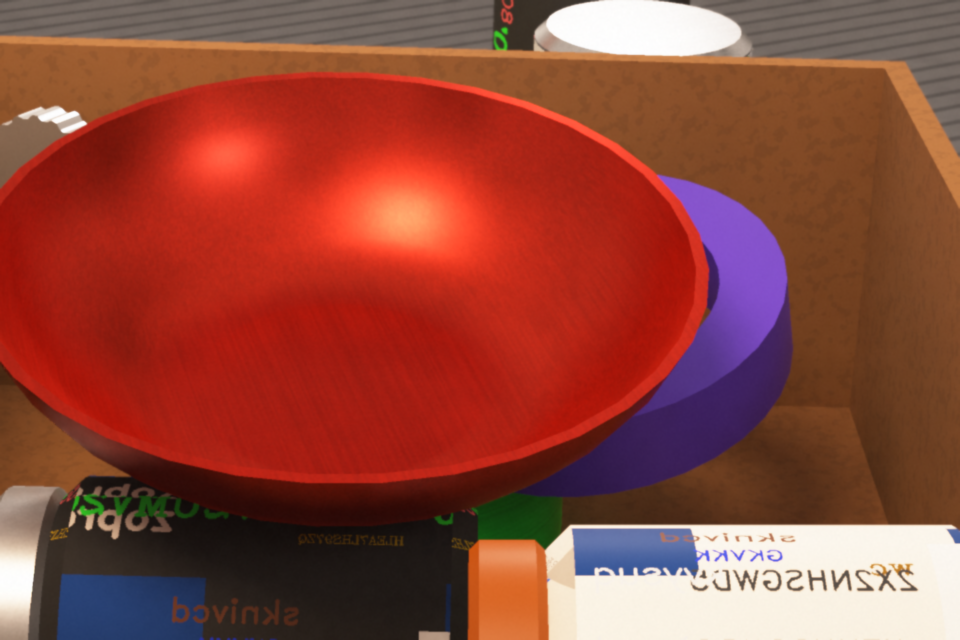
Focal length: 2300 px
> I'd like the distance from the camera to the bowl near 342,293. (Unit: centimetres)
The bowl near 342,293 sits about 59.9 centimeters away.
> The spot at pixel 522,37 or the spot at pixel 331,283: which one is nearer the camera?
Closer: the spot at pixel 331,283
> Camera distance of the spot at pixel 691,637? (Unit: centimetres)
The depth is 42.3 centimeters.
